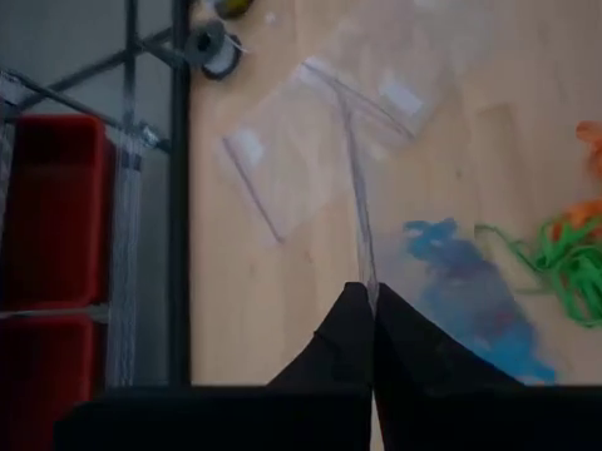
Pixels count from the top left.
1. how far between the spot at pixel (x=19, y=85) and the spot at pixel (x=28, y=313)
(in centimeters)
approximately 59.4 cm
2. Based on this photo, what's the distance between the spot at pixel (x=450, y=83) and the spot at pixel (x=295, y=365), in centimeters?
approximately 39.9 cm
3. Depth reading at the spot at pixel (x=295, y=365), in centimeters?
approximately 6.4 cm
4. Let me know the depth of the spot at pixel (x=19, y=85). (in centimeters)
approximately 111.8 cm
